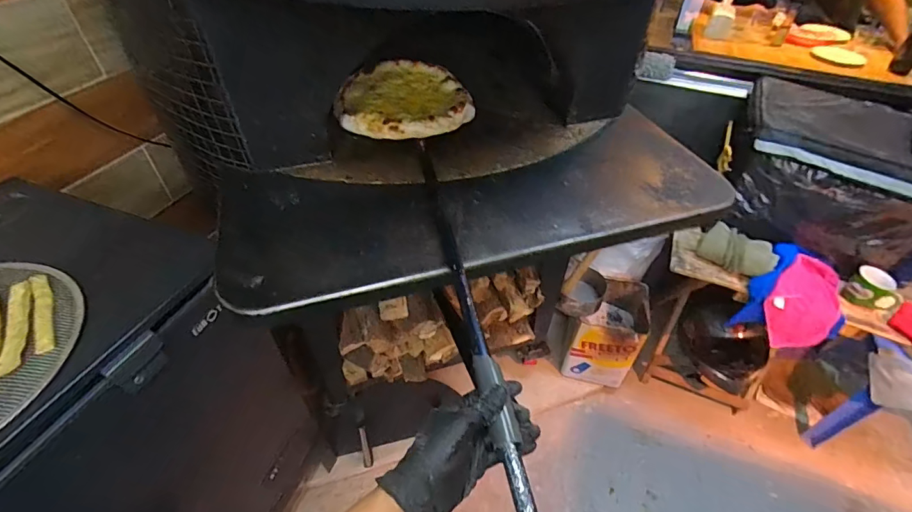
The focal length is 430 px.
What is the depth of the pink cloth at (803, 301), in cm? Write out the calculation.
Edge pixels: (802, 254), (802, 348)
Actual size: about 27.3 cm
Size in the image = 348 - 254 = 94 px
Distance from the camera = focal length * actual size / size in the image = 430 * 27.3 / 94 = 124.9 cm
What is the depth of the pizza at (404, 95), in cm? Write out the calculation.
Edge pixels: (332, 107), (472, 97)
Actual size: about 27.3 cm
Size in the image = sqrt((472 - 332)^2 + (107 - 97)^2) = 140 px
Distance from the camera = focal length * actual size / size in the image = 430 * 27.3 / 140 = 83.8 cm
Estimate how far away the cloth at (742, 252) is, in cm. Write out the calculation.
Edge pixels: (701, 236), (774, 267)
Actual size: about 22.7 cm
Size in the image = sqrt((774 - 701)^2 + (267 - 236)^2) = 79 px
Distance from the camera = focal length * actual size / size in the image = 430 * 22.7 / 79 = 123.6 cm
